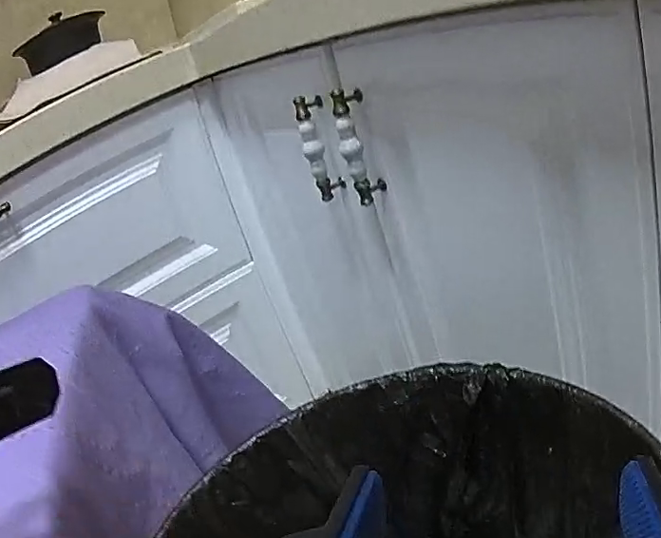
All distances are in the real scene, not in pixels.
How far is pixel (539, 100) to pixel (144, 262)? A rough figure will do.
around 72 cm
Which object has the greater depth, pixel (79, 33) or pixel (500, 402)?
pixel (79, 33)
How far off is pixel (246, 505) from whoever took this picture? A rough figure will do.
around 32 cm
